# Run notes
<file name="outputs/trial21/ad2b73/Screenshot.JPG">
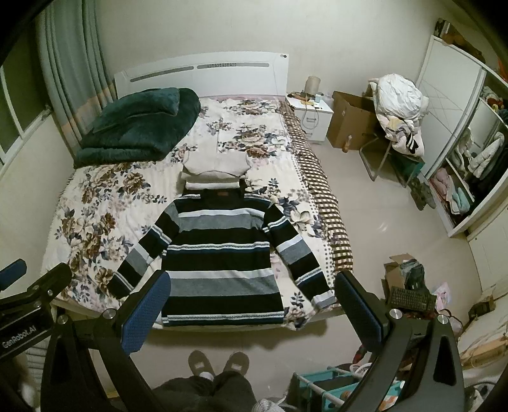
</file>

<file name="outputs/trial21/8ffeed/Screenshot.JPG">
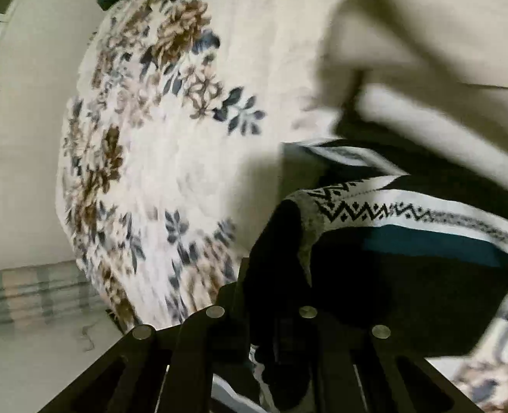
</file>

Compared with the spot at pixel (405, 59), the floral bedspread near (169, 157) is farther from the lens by 16 cm.
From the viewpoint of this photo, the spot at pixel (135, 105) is 38 cm away.
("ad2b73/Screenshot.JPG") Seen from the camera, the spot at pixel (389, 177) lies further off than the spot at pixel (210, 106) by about 35 cm.
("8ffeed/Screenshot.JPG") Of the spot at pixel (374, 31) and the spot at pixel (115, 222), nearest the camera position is the spot at pixel (374, 31).
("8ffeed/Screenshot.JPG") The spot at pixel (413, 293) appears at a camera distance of 15 cm.
